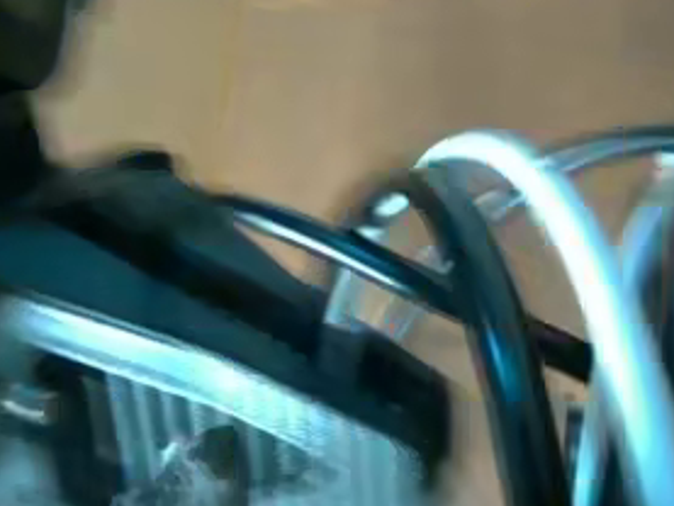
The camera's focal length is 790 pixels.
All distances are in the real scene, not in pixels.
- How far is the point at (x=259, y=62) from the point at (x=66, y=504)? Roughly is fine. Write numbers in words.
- Seven hundred one millimetres.
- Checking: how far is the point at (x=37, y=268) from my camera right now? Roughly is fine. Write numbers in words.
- One hundred twenty-five millimetres.
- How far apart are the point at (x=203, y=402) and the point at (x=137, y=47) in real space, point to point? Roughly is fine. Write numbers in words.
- Seven hundred eighty-nine millimetres.
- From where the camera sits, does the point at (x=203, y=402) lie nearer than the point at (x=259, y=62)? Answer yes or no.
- Yes.
